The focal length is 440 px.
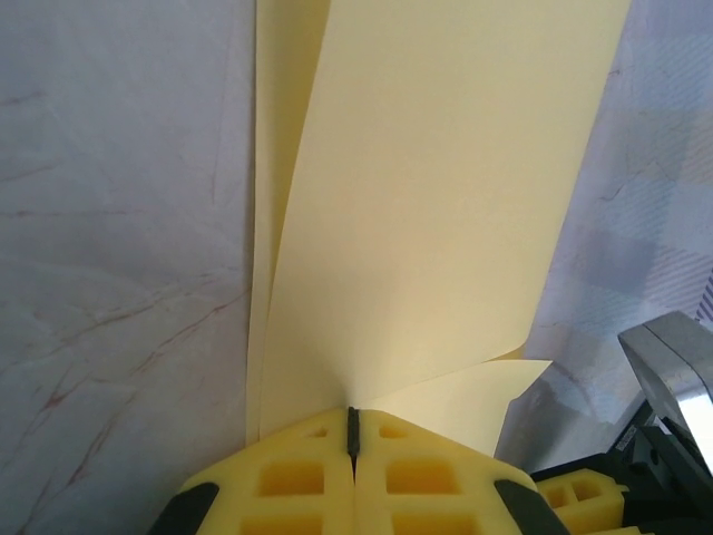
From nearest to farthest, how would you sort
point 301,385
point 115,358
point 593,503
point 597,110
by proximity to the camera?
point 115,358
point 301,385
point 597,110
point 593,503

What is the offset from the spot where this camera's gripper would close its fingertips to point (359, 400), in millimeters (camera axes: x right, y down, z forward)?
(1, -7, 1)

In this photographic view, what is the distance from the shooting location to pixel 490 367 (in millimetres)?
135

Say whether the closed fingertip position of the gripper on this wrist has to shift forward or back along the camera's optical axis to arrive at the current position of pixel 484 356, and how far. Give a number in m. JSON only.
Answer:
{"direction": "forward", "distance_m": 0.036}

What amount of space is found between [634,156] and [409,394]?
149 mm

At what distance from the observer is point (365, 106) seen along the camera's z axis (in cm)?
7.1

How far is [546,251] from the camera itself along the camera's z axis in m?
0.14

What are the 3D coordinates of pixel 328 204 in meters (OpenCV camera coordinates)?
(-0.004, -0.011, 0.072)

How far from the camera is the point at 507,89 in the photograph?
96 mm

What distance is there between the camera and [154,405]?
62mm

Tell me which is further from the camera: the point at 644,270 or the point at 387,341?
the point at 644,270

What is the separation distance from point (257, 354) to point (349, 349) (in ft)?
0.07

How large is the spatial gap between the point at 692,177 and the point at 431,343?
0.895 ft

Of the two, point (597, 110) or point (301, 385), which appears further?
point (597, 110)

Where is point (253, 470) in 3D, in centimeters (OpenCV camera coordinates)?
(-1.5, 3.1, 6.6)

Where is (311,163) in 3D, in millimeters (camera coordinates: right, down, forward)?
(-6, -16, 68)

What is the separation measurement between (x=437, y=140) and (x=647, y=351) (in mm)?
119

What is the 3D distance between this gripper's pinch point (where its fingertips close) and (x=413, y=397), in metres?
0.02

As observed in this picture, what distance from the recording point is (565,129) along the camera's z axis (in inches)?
4.83

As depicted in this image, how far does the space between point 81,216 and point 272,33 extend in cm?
3.3

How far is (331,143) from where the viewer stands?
6.9cm

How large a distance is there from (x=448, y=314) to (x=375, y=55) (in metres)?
0.06

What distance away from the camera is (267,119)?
0.200 ft

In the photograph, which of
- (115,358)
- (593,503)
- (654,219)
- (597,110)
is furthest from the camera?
(654,219)

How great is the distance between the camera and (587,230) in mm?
167

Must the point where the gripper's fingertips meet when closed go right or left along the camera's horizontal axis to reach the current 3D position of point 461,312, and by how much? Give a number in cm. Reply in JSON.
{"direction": "right", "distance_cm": 2.8}

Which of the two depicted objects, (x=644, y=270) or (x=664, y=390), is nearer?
(x=664, y=390)
